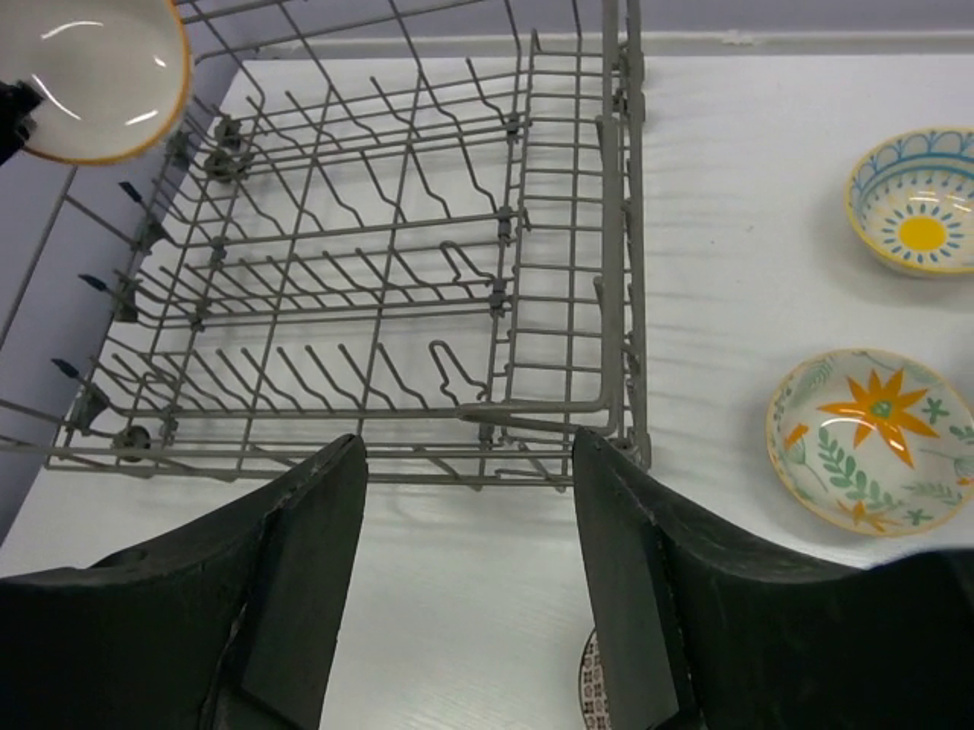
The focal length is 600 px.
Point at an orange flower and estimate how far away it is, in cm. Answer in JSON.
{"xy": [880, 406], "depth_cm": 41.3}
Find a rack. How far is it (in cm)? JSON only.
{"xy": [390, 251], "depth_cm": 55.4}
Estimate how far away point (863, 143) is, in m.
0.503
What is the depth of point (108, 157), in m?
0.303
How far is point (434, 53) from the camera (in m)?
0.656
